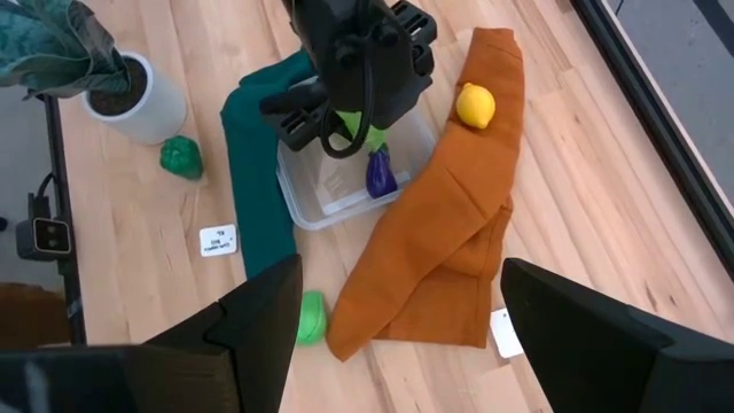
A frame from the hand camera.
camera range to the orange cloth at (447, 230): 38.7cm
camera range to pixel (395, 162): 46.3cm
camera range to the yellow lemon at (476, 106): 43.1cm
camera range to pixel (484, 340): 39.6cm
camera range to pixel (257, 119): 40.9cm
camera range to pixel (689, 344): 6.1cm
